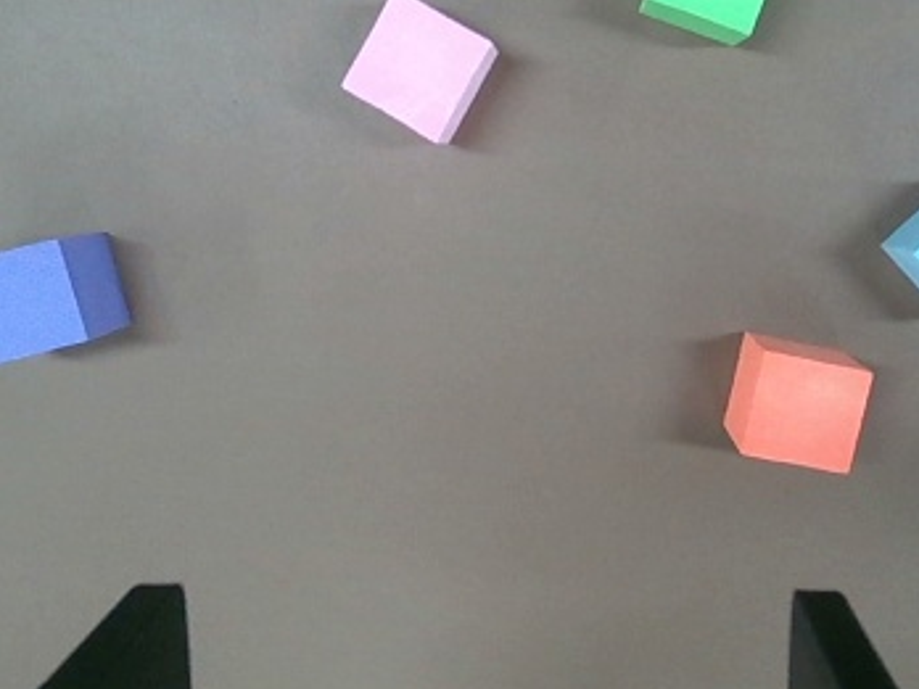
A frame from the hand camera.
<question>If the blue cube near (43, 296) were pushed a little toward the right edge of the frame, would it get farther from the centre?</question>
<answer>no</answer>
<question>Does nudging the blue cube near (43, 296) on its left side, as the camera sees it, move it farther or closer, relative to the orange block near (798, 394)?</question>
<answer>closer</answer>
